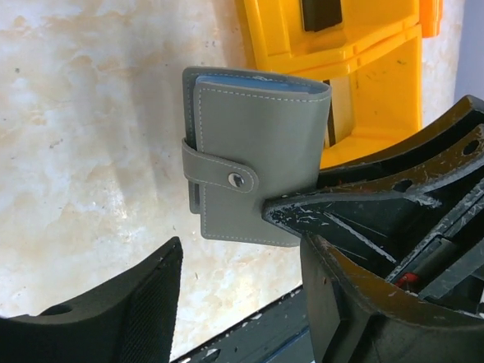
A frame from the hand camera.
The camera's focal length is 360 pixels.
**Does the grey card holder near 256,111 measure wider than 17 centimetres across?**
no

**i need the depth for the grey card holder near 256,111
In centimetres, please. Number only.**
18.0

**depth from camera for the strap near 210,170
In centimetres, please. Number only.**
20.4

